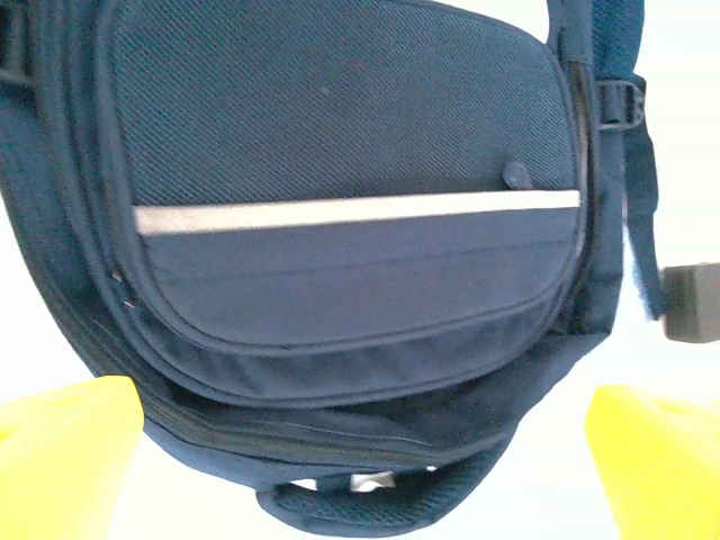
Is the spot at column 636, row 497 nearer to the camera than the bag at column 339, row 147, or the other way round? That's the spot at column 636, row 497.
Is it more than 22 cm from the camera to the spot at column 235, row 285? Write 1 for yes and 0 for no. 0
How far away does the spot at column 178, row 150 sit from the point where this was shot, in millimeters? 163 mm from the camera.
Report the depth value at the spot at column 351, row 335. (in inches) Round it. Roughly 7 in.
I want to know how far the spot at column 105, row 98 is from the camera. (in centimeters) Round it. 16 cm.
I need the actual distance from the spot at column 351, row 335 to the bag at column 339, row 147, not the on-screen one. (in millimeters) About 82 mm apart.
